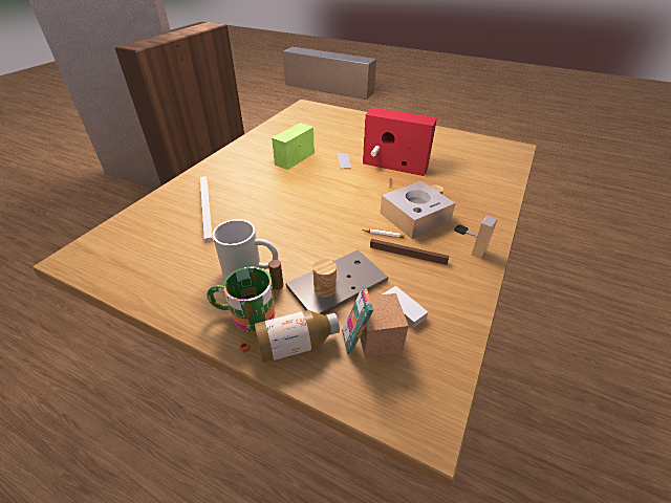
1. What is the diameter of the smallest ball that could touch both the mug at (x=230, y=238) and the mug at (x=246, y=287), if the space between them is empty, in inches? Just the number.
1.3
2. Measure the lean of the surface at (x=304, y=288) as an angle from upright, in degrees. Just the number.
90
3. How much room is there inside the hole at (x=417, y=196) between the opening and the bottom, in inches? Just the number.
0.7
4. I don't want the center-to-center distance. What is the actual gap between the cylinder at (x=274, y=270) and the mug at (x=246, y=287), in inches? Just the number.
1.0
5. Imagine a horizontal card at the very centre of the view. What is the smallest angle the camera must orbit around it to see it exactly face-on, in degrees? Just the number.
49
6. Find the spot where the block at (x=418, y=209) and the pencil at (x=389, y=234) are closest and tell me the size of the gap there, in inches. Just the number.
0.3
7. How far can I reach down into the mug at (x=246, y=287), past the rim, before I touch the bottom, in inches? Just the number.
2.6
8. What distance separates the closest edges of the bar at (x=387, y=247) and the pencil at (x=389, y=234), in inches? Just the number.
1.3
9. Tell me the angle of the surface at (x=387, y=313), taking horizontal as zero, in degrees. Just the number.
0
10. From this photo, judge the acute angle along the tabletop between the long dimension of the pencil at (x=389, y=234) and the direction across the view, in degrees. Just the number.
14
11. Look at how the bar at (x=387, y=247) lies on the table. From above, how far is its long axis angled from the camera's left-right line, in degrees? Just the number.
19
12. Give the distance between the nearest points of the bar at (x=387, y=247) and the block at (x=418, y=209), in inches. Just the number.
1.8
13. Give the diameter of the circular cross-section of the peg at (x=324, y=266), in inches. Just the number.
1.5
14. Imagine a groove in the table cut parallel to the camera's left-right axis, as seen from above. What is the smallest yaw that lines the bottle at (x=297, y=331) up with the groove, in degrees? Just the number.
18
